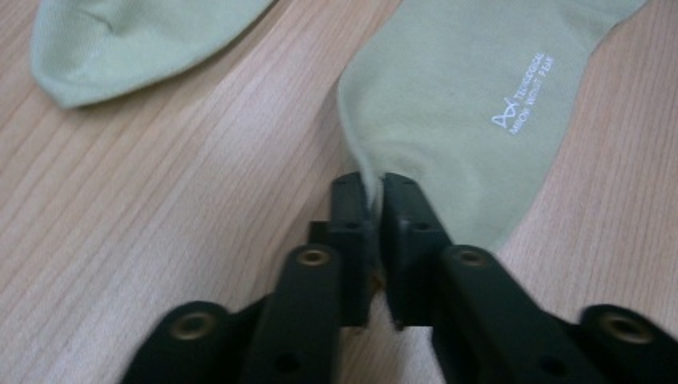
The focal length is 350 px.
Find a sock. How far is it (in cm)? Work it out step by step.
Pixel: (459, 80)
Opposite edges: (380, 29), (564, 130)
Size in pixels = sqrt((564 - 380)^2 + (130 - 29)^2) = 210 px
True size: about 7.4 cm
Depth = focal length * true size / size in pixels = 350 * 7.4 / 210 = 12.3 cm
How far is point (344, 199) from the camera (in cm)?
8.8
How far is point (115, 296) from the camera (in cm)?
10.2
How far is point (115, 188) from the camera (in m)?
0.112
